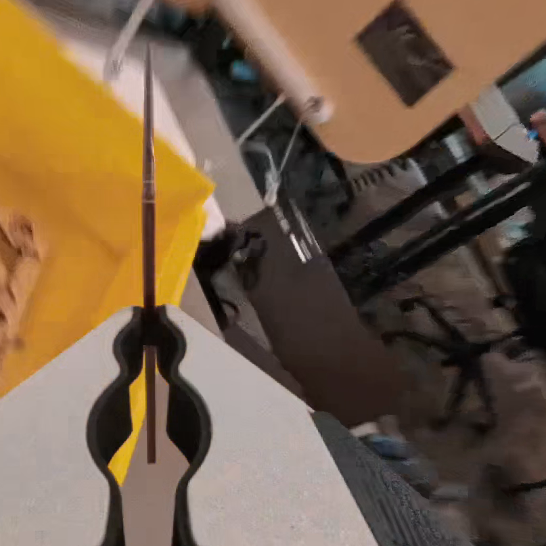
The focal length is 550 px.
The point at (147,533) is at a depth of 0.332 metres.
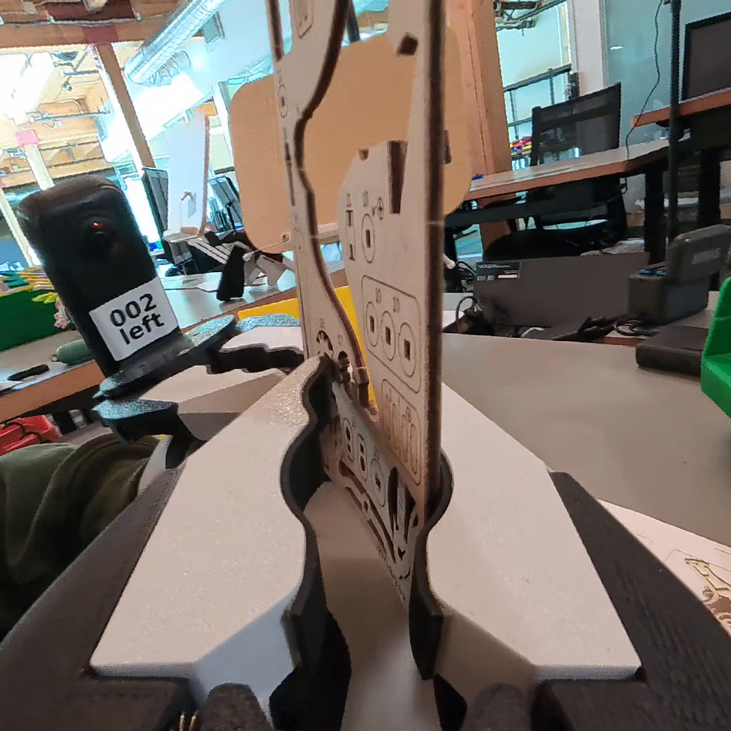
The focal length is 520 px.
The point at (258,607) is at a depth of 0.068 metres.
